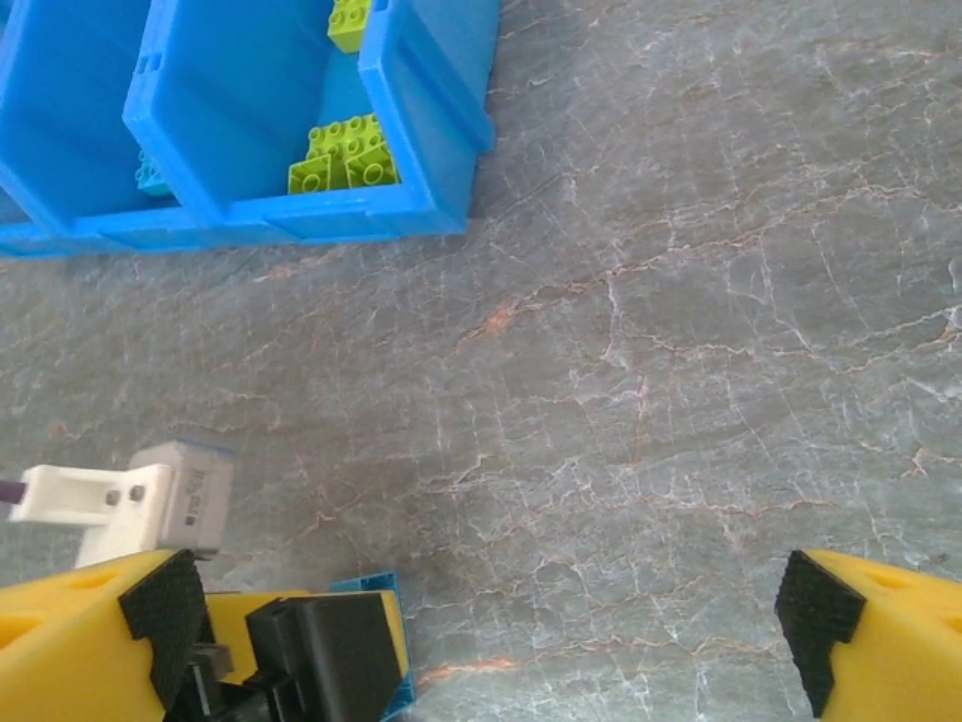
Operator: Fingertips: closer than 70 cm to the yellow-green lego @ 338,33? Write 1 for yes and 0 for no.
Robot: 1
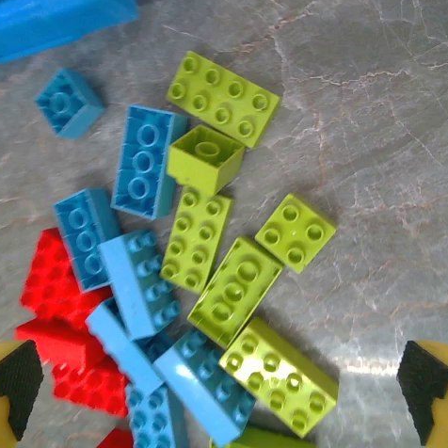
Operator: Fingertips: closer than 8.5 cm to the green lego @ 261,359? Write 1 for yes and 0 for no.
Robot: 0
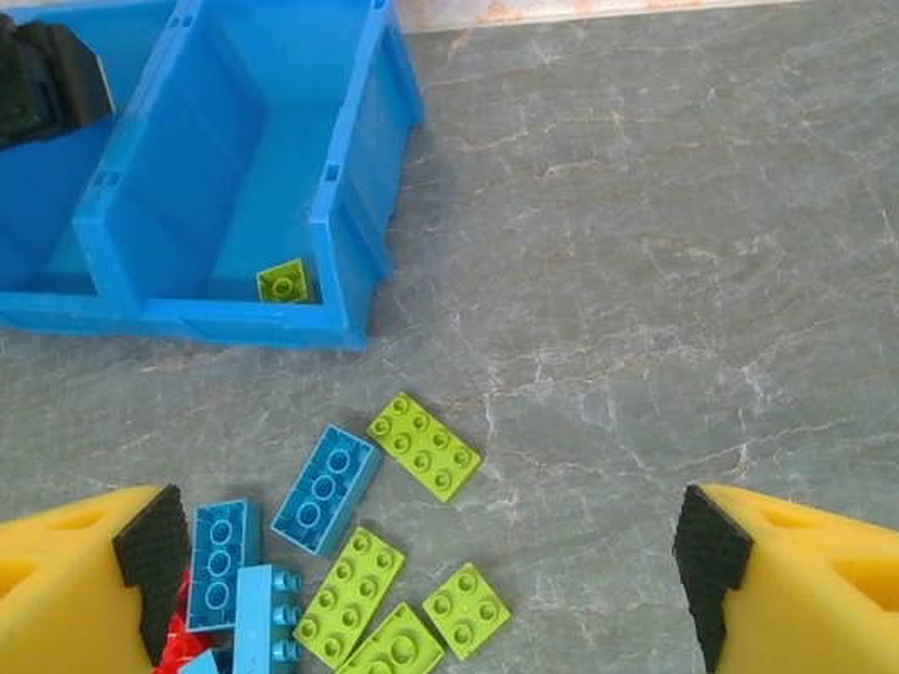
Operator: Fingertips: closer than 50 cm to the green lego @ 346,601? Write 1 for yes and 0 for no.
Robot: 1
